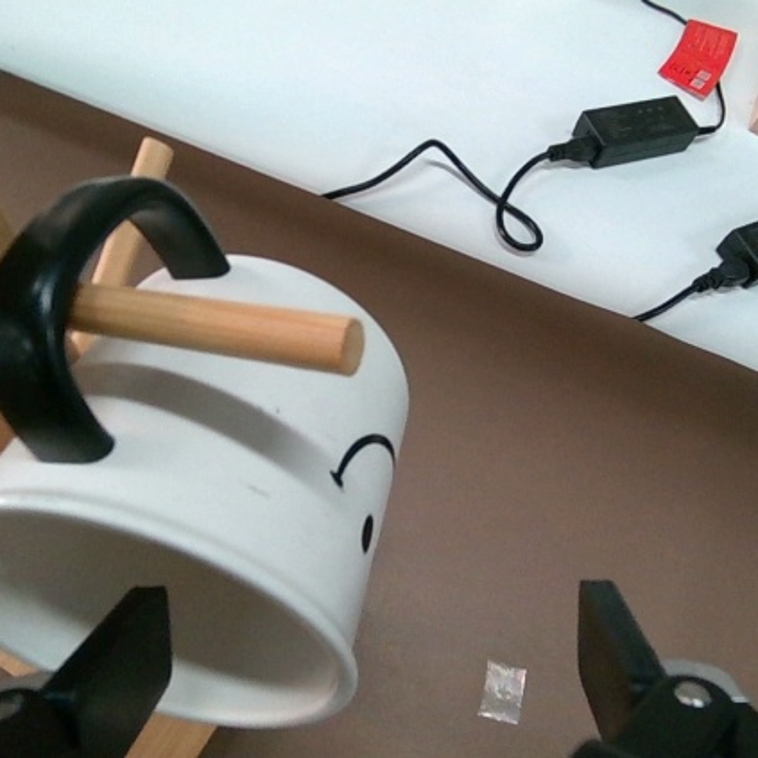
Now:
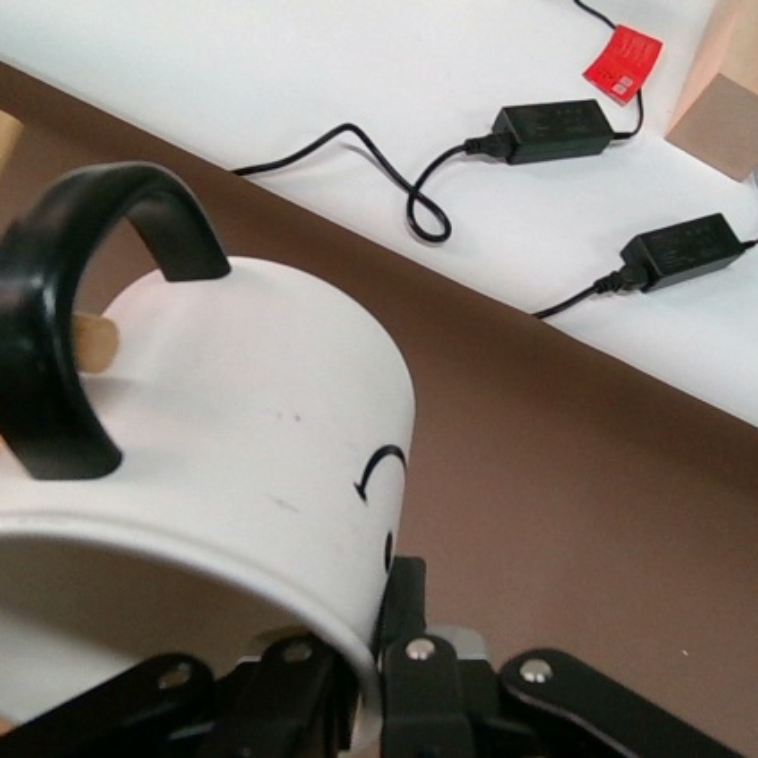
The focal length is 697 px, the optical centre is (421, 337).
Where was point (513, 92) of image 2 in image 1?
[591, 95]
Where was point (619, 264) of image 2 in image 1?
[717, 260]
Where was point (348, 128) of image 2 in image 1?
[432, 144]
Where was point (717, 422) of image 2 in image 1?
out of view
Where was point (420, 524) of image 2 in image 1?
[541, 536]
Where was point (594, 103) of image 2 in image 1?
[675, 99]
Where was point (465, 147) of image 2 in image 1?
[548, 154]
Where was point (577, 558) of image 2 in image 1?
[706, 565]
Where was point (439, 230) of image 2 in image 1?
[531, 238]
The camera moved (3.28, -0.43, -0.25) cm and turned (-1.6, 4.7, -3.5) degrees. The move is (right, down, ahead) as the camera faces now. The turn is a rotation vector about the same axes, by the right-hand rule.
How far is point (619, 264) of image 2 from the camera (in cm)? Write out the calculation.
Same point in image 1: (717, 260)
Lens distortion: small
Without the rotation = (717, 260) rotated by (1.6, -4.7, 3.5) degrees = (657, 259)
Shift in x = 657 − 619 = 38 px
Pixels from centre = 657 − 421 = 236 px
Depth = (focal length × move right − pixels from centre × move ahead) ÷ shift = (697 × 3.28 − 236 × (-0.25)) ÷ 38 = (2286.16 − (-59)) ÷ 38 = 2345.16 ÷ 38 = 61.7 cm
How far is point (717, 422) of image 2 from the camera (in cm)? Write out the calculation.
Same point in image 1: out of view, so can't triangulate
Estimated depth ≈ 55.7 cm
